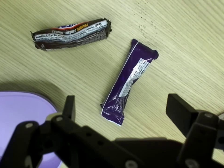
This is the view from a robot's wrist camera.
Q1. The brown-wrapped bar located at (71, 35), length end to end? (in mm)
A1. 121 mm

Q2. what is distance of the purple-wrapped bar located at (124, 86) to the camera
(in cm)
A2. 27.6 cm

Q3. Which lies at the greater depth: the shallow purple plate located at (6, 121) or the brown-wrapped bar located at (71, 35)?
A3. the shallow purple plate

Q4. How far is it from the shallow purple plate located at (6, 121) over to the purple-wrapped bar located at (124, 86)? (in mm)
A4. 244 mm

